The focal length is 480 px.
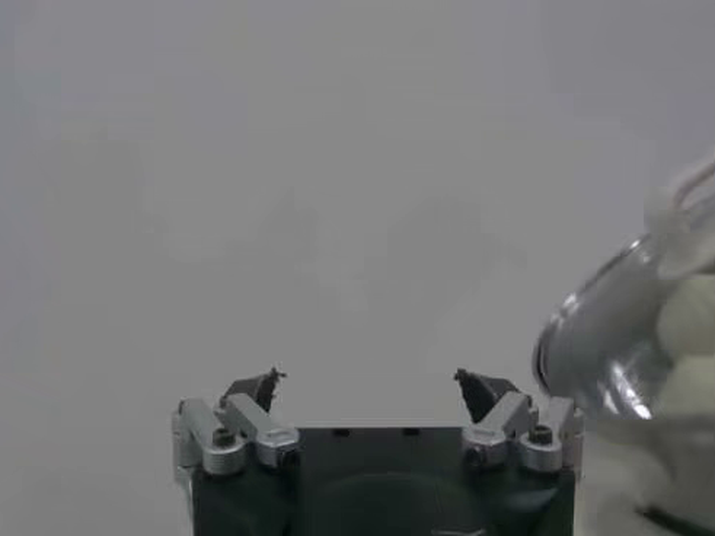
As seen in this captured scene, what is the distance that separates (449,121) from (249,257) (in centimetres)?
27.4

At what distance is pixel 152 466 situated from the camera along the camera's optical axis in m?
0.545

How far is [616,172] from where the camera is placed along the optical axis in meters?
0.565

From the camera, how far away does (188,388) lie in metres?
0.543

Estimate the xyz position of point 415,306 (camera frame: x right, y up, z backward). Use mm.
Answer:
(67, -45, -557)

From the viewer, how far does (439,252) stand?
55.6 cm

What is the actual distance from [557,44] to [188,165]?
442 mm

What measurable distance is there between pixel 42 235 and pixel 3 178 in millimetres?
73

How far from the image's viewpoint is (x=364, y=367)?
557 millimetres

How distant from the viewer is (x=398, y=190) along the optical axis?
54.9 centimetres

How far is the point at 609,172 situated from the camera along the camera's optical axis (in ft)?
1.851

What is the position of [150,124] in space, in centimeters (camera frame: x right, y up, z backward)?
(-23.0, 15.9, -52.3)

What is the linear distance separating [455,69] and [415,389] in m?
0.371

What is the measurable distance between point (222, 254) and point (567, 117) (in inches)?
16.79

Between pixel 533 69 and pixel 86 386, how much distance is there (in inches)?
24.73

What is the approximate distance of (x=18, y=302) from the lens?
52.2 cm

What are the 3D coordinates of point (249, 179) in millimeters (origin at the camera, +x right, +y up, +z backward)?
(-122, 99, -536)

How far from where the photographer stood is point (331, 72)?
0.537 metres
